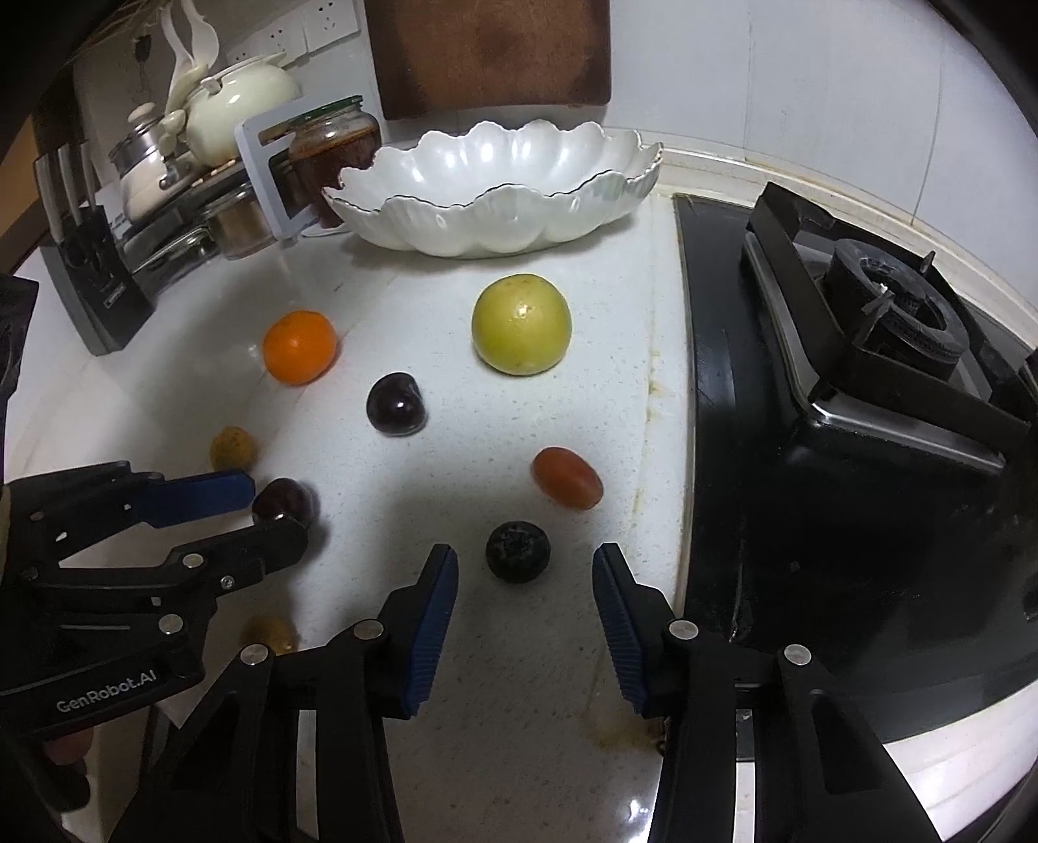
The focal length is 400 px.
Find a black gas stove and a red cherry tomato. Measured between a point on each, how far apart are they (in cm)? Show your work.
Black gas stove: pixel (863, 362), depth ≈ 12.4 cm
Red cherry tomato: pixel (567, 478), depth ≈ 14.6 cm
Offset across the image ≈ 13.9 cm
Depth offset = 14.6 − 12.4 = 2.2 cm
Distance = √(offset across the image² + depth offset²) = √(13.9² + 2.2²) = 14.1 cm
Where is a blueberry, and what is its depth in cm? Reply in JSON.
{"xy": [517, 552], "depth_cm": 13.0}
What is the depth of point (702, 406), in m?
0.17
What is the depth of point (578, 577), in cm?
13.6
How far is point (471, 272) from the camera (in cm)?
26.0
